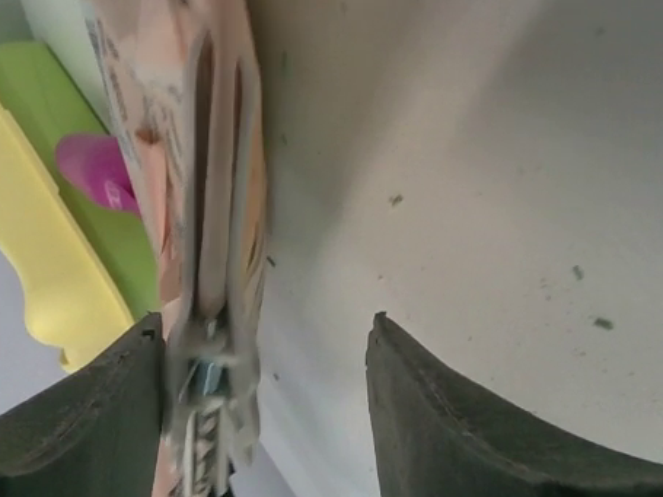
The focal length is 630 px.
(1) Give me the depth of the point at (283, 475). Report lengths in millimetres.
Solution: 852
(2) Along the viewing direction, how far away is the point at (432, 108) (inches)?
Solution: 7
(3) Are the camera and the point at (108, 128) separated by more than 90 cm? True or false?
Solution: False
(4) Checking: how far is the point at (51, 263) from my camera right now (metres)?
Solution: 0.54
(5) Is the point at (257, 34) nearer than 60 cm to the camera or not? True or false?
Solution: True
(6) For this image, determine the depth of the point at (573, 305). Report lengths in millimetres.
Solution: 172
